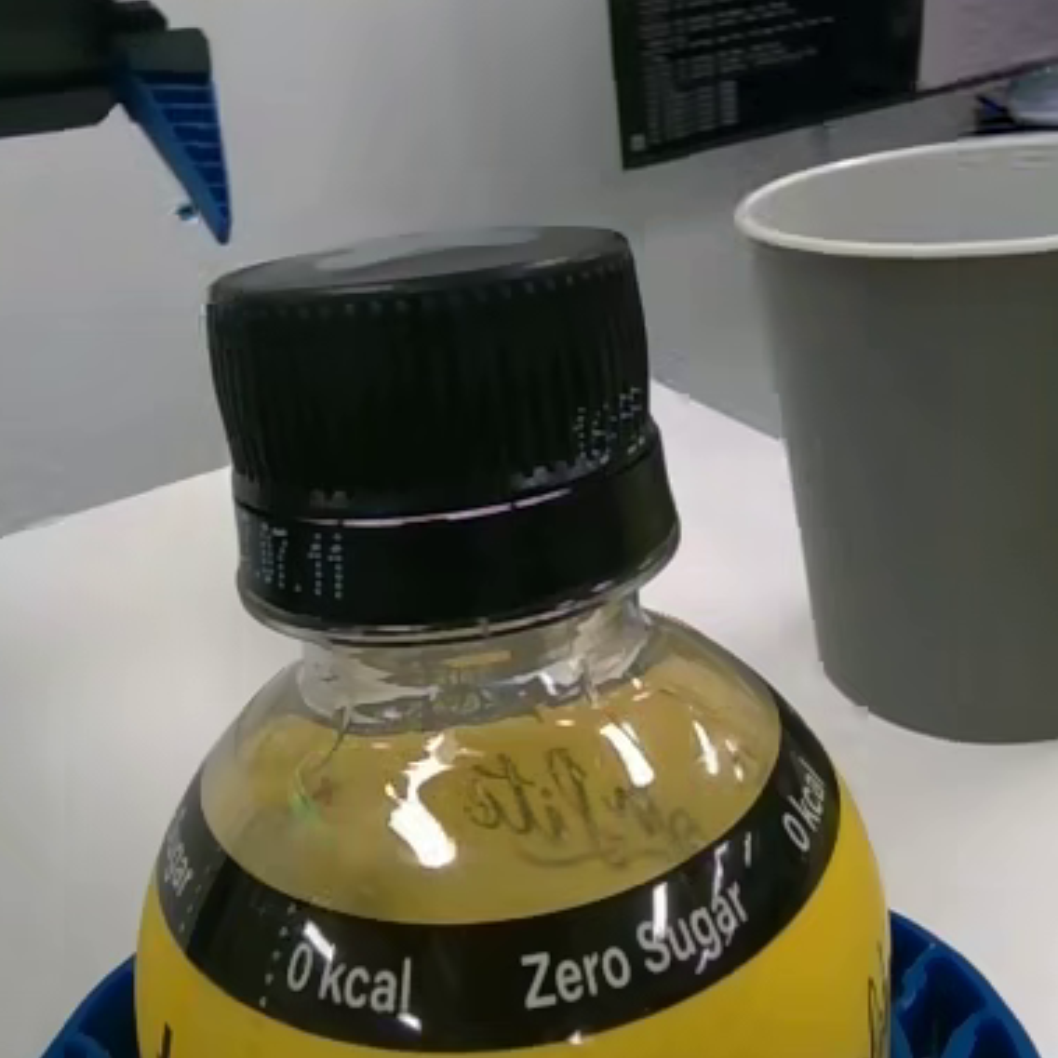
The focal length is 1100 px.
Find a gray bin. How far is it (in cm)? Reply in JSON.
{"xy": [995, 425], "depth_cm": 40.1}
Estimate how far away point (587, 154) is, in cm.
188.7
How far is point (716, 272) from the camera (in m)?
2.087
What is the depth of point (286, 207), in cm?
169.1
